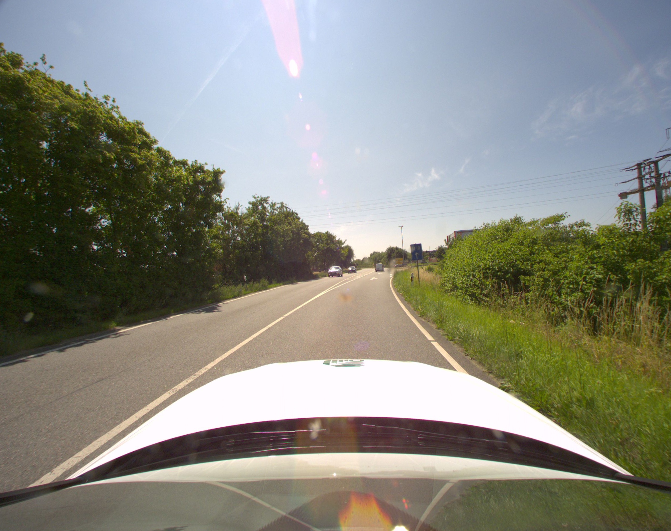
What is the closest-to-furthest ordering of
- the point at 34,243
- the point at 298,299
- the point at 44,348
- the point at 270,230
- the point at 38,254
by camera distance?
the point at 44,348 < the point at 34,243 < the point at 38,254 < the point at 298,299 < the point at 270,230

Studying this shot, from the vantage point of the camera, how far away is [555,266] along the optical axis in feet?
19.9

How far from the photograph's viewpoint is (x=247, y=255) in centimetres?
1921

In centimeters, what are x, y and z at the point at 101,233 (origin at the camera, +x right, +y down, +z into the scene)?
(-818, -101, 860)

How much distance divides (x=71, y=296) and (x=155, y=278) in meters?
3.42

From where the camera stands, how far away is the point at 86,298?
7.73 metres

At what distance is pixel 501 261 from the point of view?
8008 millimetres

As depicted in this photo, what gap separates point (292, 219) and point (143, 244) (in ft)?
63.1

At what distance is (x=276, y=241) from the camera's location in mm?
24137

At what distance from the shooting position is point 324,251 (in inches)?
2598

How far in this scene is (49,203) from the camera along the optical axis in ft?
23.4

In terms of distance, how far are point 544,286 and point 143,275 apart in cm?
1364

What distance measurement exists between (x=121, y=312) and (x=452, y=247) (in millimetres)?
14847

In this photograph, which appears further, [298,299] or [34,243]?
[298,299]

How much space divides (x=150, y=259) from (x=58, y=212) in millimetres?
3417

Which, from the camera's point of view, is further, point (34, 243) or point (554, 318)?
point (34, 243)

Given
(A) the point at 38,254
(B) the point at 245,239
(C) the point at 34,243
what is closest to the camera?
(C) the point at 34,243

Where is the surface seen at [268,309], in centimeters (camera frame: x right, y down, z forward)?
(-251, 157, 878)

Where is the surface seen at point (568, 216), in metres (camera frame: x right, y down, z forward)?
(7.67, -1.59, 8.45)

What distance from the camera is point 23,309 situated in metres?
6.37

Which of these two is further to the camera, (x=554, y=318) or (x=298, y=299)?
(x=298, y=299)

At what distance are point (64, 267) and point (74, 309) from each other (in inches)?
55.8

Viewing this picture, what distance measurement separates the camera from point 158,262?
35.6 feet
